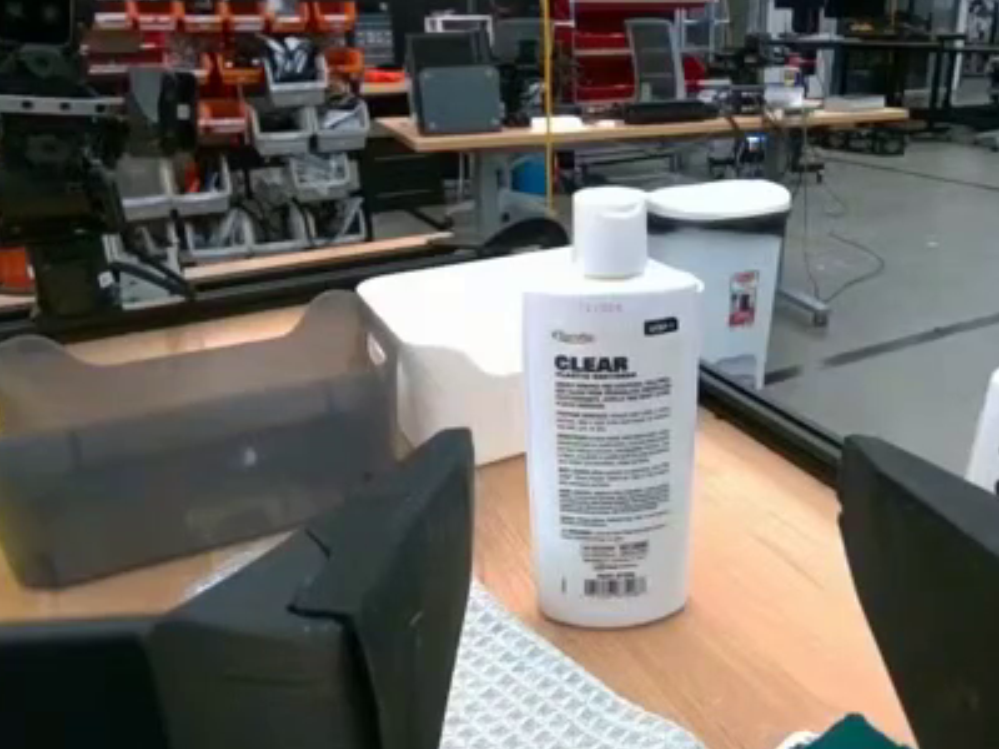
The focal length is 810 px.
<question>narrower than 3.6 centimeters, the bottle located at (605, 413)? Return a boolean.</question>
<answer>False</answer>
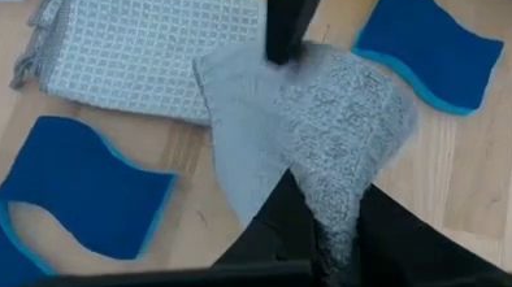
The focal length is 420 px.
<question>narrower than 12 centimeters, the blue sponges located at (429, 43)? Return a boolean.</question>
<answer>True</answer>
